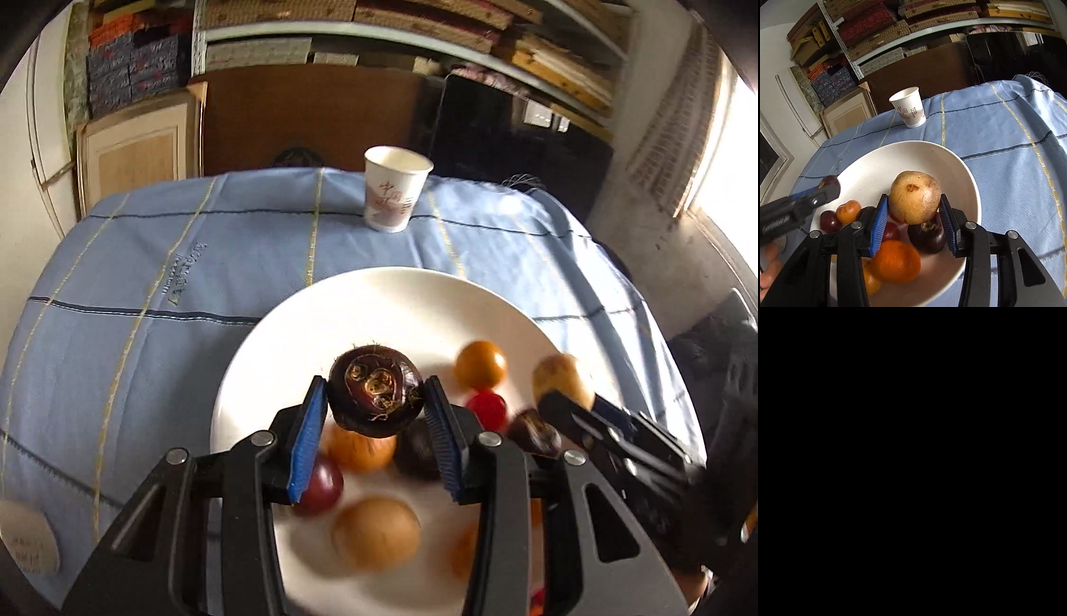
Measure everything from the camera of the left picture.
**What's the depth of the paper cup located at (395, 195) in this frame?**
Close to 28.8 cm.

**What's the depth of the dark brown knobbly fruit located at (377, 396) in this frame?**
Close to 10.9 cm.

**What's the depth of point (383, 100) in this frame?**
Close to 85.8 cm.

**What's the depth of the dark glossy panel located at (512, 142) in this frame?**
Close to 93.4 cm.

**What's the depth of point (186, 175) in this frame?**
Close to 82.6 cm.

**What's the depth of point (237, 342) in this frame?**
Close to 20.6 cm.

